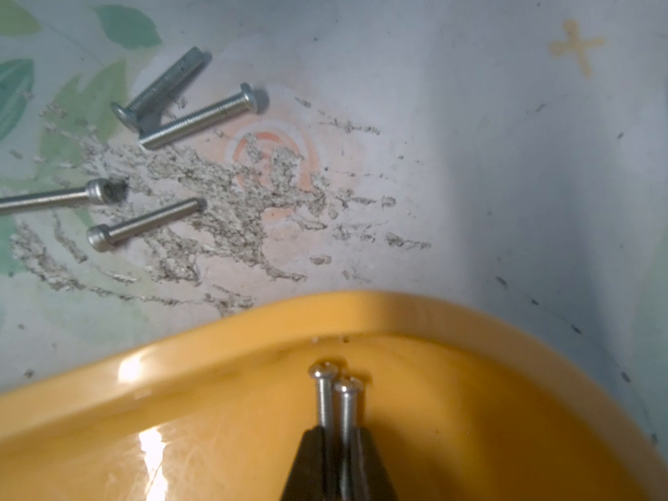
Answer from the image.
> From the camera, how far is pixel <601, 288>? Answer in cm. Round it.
Pixel <601, 288> has a depth from the camera of 12 centimetres.
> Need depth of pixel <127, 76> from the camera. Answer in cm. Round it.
The distance between the lens and pixel <127, 76> is 12 centimetres.
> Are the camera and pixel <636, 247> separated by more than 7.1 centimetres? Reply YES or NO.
YES
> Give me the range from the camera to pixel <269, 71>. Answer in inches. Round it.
The range from the camera to pixel <269, 71> is 5 inches.
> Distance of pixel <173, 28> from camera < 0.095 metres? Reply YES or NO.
NO
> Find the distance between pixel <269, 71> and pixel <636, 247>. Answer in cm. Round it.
Measured in 3D, the distance from pixel <269, 71> to pixel <636, 247> is 15 centimetres.
